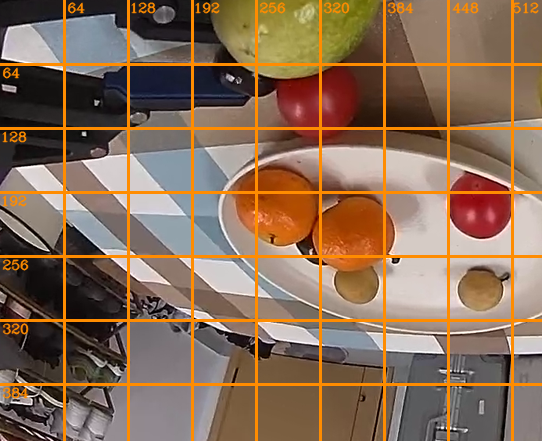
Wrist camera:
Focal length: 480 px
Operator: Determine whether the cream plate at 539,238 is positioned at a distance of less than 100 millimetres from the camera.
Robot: No.
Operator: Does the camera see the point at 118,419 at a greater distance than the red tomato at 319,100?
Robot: Yes.
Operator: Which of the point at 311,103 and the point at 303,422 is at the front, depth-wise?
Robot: The point at 311,103 is closest.
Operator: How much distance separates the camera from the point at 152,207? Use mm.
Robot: Depth: 422 millimetres.
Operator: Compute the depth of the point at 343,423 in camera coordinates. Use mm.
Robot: 2416 millimetres, roughly.
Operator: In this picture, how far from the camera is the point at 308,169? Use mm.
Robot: 286 millimetres from the camera.
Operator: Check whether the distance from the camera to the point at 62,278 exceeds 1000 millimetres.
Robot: Yes.
